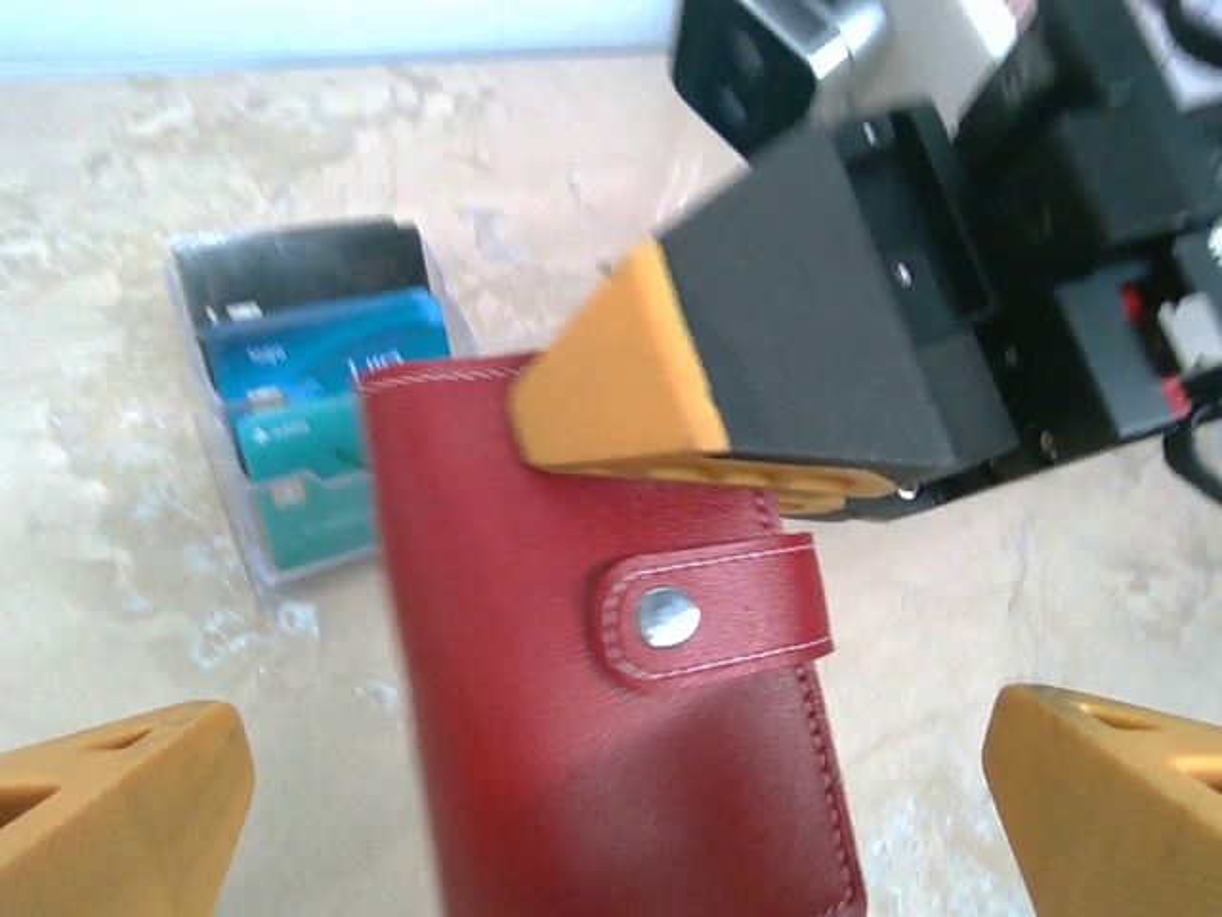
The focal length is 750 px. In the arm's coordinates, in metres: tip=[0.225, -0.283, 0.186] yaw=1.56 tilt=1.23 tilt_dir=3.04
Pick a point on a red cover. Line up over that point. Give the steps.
Red cover: at (613, 774)
Where the gripper would land: (563, 796)
Error right in the picture: about 0.007 m
Error up in the picture: about 0.003 m
Picture right, in the arm's axes = (cos(yaw), sin(yaw)) = (cos(1.56), sin(1.56)) = (0.011, 1.000)
Picture up, in the arm's axes = (-sin(yaw), cos(yaw)) = (-1.000, 0.011)
Move = error right * picture right + error up * picture up = 0.007 * (0.011, 1.000) + 0.003 * (-1.000, 0.011) = (-0.003, 0.007) m
Target = tip + move = (0.225, -0.283) + (-0.003, 0.007) = (0.222, -0.276) m
Length of the move = sqrt((-0.003)^2 + 0.007^2) = 0.008 m
Lined up to begin with (within 0.02 m)? 0.008 < 0.02, so yes
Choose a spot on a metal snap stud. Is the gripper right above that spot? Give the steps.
Metal snap stud: at (669, 616)
Where the gripper would land: (563, 796)
Error right in the picture: about 0.012 m
Error up in the picture: about 0.023 m
Picture right, in the arm's axes = (cos(yaw), sin(yaw)) = (cos(1.56), sin(1.56)) = (0.011, 1.000)
Picture up, in the arm's axes = (-sin(yaw), cos(yaw)) = (-1.000, 0.011)
Move = error right * picture right + error up * picture up = 0.012 * (0.011, 1.000) + 0.023 * (-1.000, 0.011) = (-0.023, 0.012) m
Target = tip + move = (0.225, -0.283) + (-0.023, 0.012) = (0.202, -0.271) m
Length of the move = sqrt((-0.023)^2 + 0.012^2) = 0.026 m
Lined up (within 0.02 m)? 0.026 >= 0.02, so no
